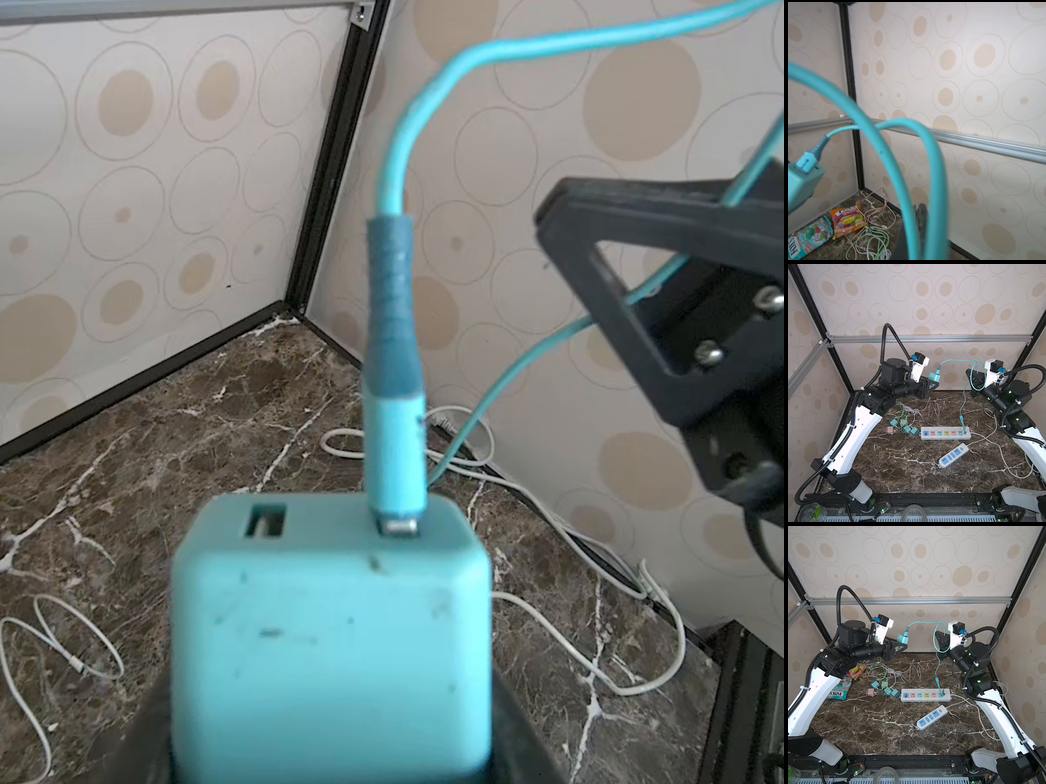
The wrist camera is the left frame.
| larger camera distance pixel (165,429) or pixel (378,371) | pixel (165,429) |
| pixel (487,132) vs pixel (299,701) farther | pixel (487,132) |
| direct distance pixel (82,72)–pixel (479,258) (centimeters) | 48.7 |
